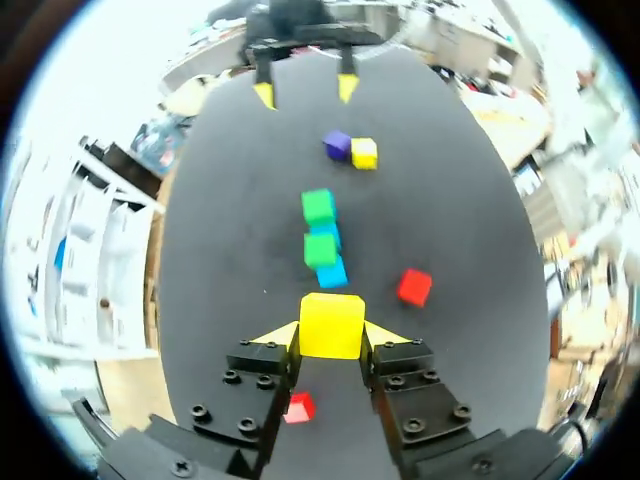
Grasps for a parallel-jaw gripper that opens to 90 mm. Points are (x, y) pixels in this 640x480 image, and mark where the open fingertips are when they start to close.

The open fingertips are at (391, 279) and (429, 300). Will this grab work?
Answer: Yes

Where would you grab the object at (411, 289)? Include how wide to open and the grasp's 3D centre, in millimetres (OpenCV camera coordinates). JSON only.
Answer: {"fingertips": [[391, 279], [429, 297]], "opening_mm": 54, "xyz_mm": [98, 53, 237]}

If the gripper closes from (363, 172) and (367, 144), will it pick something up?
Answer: Yes

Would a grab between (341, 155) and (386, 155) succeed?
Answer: No

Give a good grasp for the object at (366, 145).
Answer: [[349, 161], [379, 163]]

